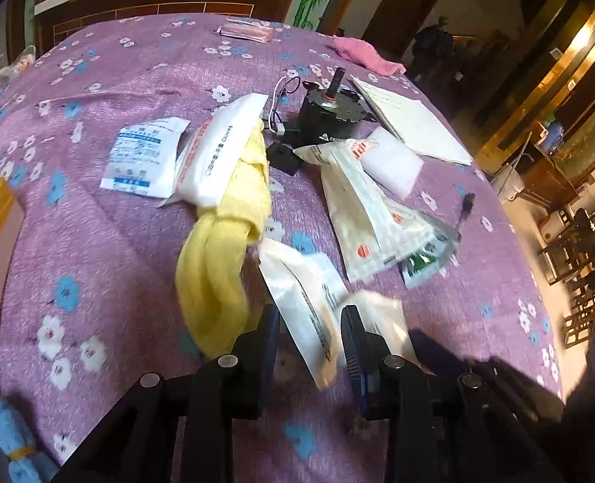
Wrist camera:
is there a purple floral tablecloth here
yes
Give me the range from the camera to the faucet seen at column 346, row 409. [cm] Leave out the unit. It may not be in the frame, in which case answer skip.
skip
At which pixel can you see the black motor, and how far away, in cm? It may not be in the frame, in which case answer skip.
column 329, row 109, 19.5 centimeters
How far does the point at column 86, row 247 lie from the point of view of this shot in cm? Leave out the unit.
12.9
